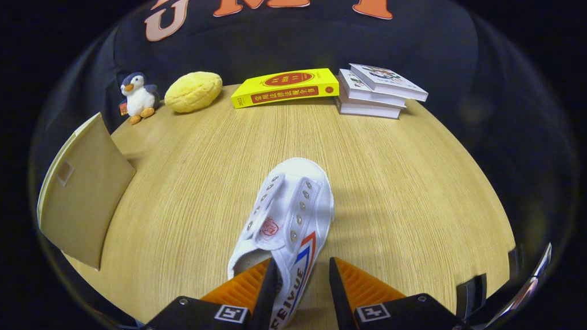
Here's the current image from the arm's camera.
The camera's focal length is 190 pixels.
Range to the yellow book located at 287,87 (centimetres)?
40.3 centimetres
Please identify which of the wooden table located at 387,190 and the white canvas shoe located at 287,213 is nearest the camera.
The white canvas shoe
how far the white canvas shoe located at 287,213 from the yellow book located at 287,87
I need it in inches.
14.2 inches
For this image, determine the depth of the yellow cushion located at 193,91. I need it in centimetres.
40.2 centimetres
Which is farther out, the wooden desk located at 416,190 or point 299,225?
The wooden desk located at 416,190
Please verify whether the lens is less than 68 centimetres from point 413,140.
Yes
